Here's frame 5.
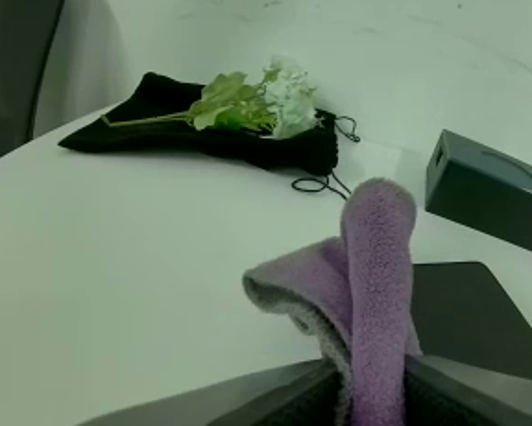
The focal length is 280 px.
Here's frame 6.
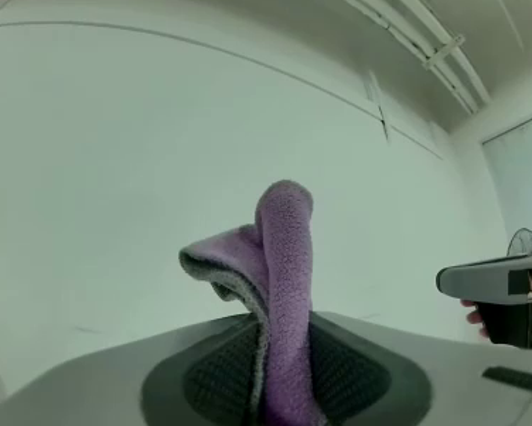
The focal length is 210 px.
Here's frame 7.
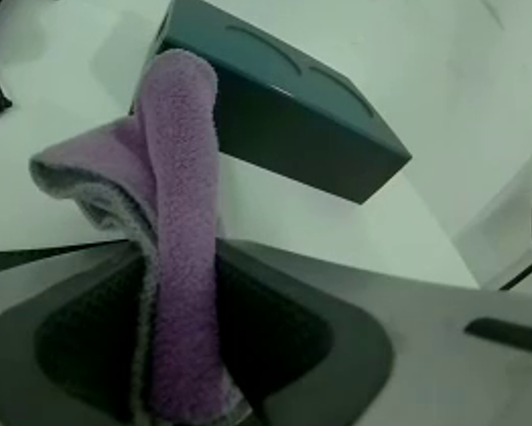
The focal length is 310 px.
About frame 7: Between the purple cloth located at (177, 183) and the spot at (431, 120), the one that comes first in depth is the purple cloth located at (177, 183).
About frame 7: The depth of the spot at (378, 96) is 56.9 centimeters.
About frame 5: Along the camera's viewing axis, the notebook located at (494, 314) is 14.0 centimeters out.
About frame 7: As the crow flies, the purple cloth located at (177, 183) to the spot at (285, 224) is 14.8 centimeters.
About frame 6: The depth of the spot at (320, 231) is 74.1 centimeters.
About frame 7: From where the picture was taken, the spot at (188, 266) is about 9.8 centimeters away.
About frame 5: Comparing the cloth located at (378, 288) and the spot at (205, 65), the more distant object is the spot at (205, 65).
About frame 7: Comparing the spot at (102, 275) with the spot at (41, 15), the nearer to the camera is the spot at (102, 275).
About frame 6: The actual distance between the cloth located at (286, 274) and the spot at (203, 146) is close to 62.5 centimeters.
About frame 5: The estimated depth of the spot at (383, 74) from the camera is 38.3 centimeters.
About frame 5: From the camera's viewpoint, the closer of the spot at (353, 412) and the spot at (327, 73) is the spot at (353, 412).
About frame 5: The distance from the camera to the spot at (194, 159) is 32.2 centimeters.
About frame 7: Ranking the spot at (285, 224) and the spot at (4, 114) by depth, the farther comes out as the spot at (285, 224).
